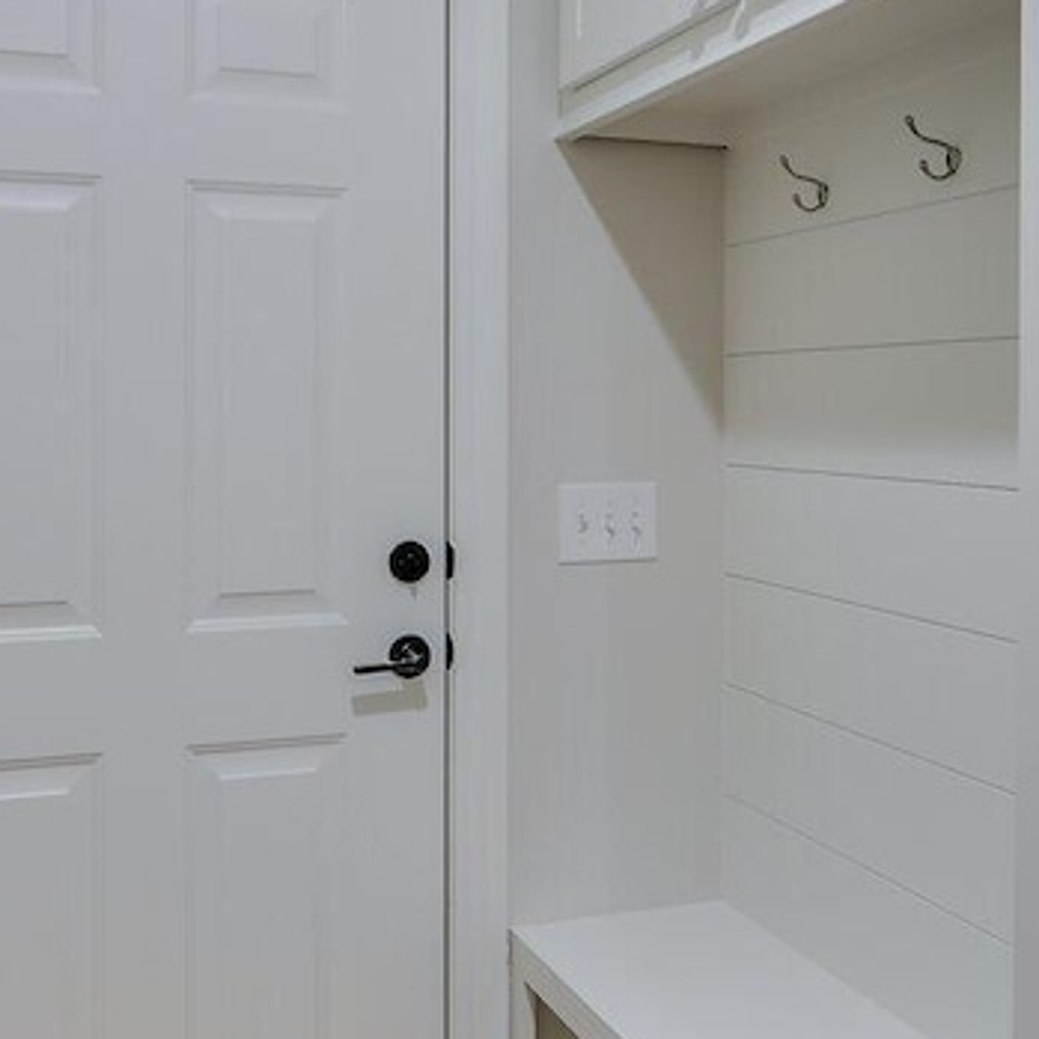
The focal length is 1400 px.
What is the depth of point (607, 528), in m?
2.12
